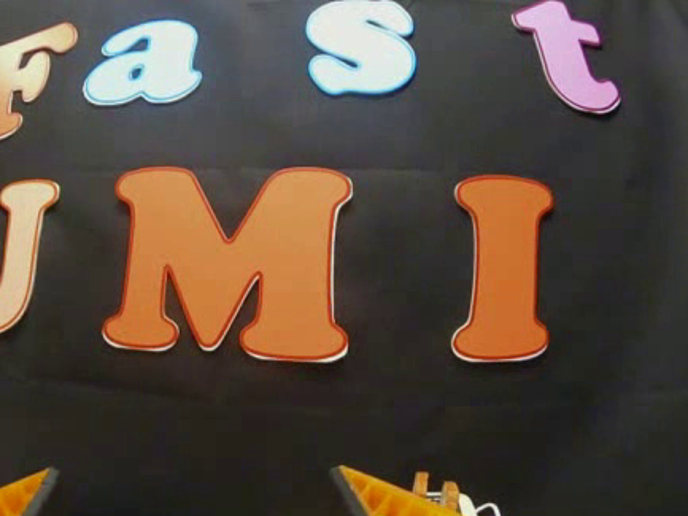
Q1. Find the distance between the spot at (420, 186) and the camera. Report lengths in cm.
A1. 75.7 centimeters

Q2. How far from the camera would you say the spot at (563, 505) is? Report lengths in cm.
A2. 64.2 centimeters

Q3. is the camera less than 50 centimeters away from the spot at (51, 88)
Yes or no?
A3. no

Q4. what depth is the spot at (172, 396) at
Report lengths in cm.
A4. 66.9 centimeters

